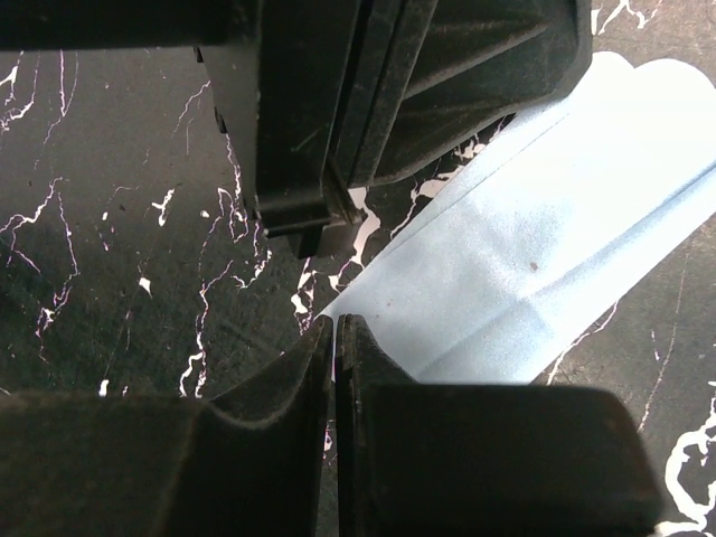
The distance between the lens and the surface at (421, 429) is 3 cm.
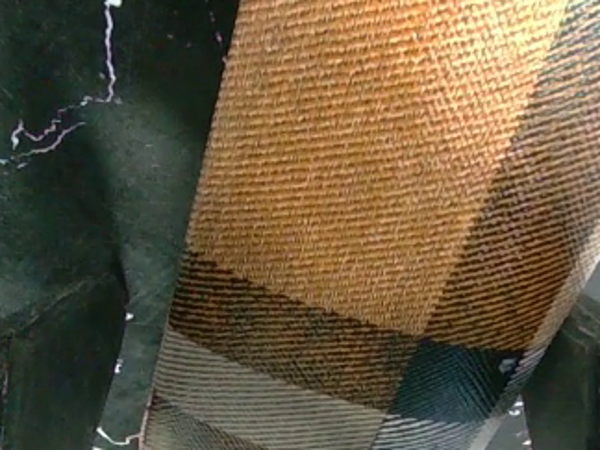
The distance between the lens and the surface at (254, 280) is 11 cm.
